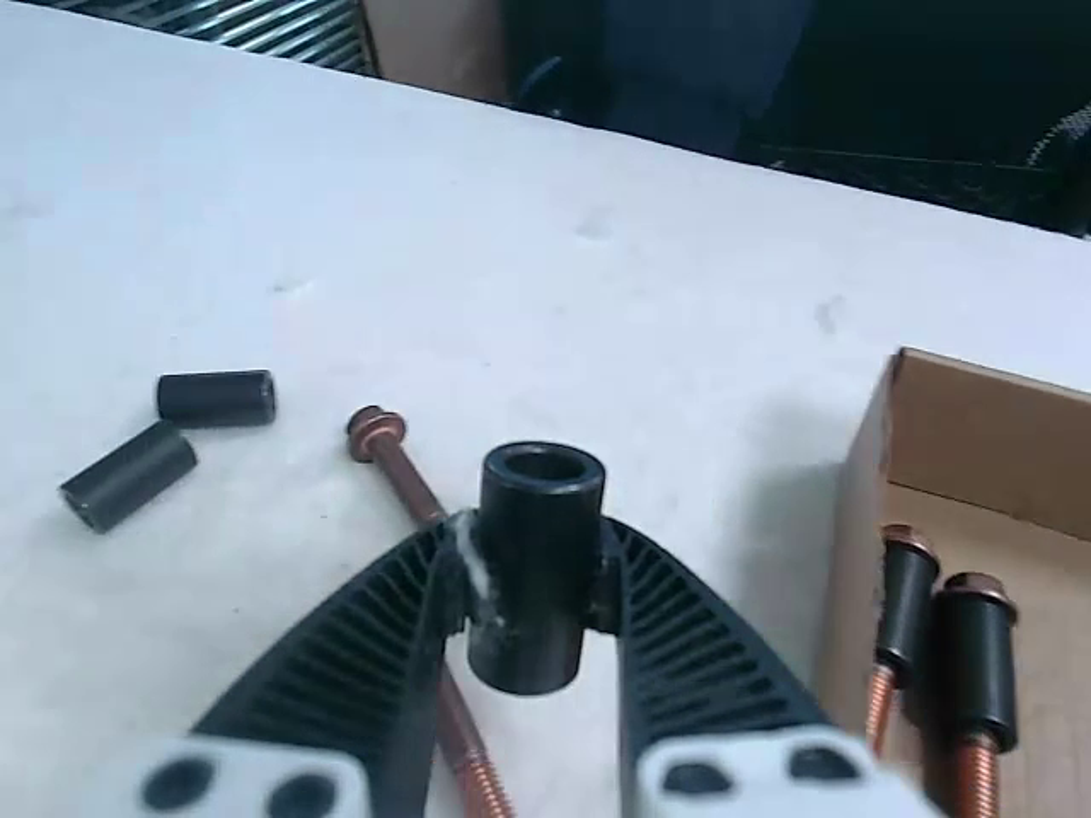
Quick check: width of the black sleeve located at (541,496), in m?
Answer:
0.021 m.
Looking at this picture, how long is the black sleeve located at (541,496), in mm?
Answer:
42 mm.
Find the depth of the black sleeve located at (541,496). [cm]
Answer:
11.5 cm.
